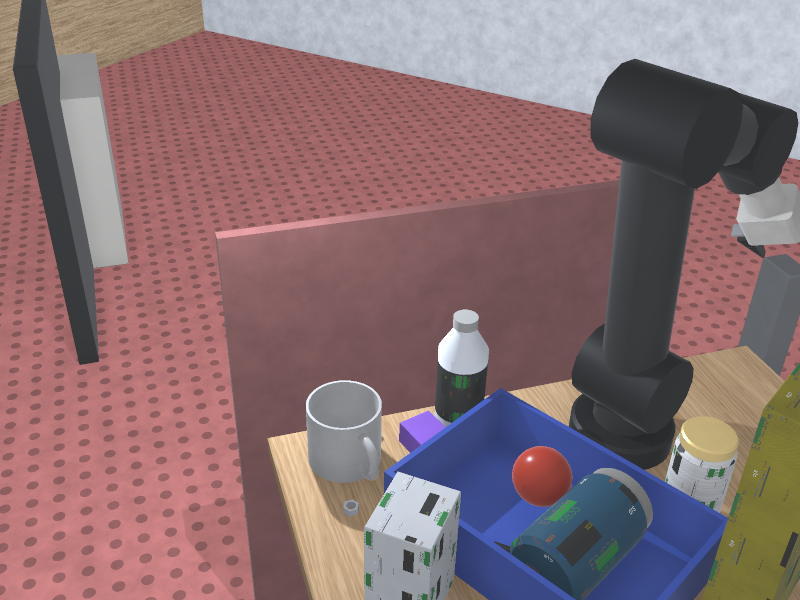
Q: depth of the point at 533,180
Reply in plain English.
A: Measured from the camera, the point at 533,180 is 11.3 ft away.
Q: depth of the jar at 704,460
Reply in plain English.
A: Measured from the camera, the jar at 704,460 is 3.0 ft away.
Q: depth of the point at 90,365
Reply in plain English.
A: Measured from the camera, the point at 90,365 is 7.9 ft away.
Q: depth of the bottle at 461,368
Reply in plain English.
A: Measured from the camera, the bottle at 461,368 is 3.5 ft away.
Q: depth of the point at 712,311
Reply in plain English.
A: Measured from the camera, the point at 712,311 is 8.9 ft away.
